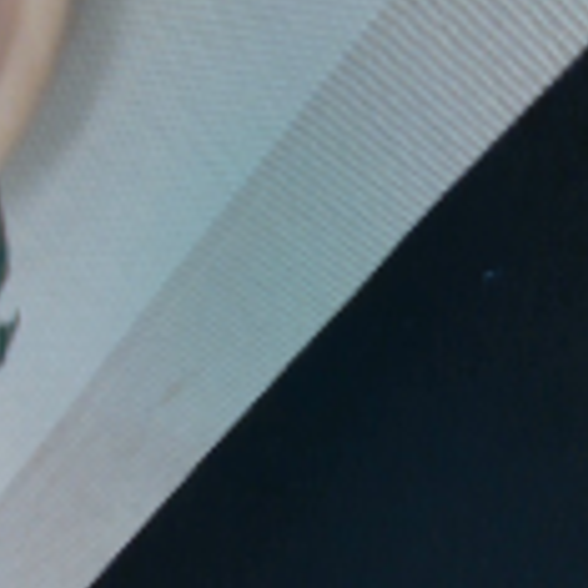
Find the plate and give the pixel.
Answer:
(17,52)

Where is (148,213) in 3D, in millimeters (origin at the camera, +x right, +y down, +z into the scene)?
(-40, -16, 167)

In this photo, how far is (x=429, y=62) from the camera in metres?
0.15

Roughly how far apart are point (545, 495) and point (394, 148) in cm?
11.2

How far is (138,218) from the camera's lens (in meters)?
0.17

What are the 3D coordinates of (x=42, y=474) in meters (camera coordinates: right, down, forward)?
(-0.085, 0.046, 0.208)

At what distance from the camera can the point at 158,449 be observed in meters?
0.20

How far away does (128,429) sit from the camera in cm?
20.0

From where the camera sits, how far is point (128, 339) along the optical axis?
18.4 centimetres

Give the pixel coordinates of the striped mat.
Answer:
(268, 253)

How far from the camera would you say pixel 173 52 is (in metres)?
0.15

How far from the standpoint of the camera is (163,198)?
165 millimetres

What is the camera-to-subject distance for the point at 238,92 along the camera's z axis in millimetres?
154

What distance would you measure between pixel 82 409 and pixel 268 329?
0.07 m

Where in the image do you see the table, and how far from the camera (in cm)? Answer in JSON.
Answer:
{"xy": [444, 454], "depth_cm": 20.3}

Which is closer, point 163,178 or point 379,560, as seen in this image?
point 163,178

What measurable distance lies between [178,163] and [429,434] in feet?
0.34
